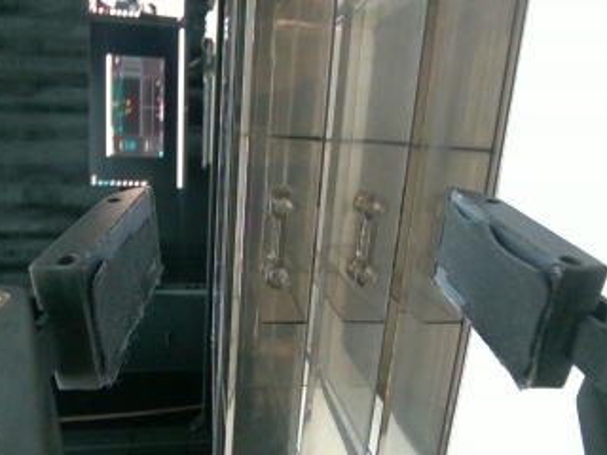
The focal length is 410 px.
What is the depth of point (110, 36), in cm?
146.0
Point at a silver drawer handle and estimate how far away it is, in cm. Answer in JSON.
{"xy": [368, 203], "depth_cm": 15.8}
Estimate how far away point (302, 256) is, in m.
0.159
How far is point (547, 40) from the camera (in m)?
0.141
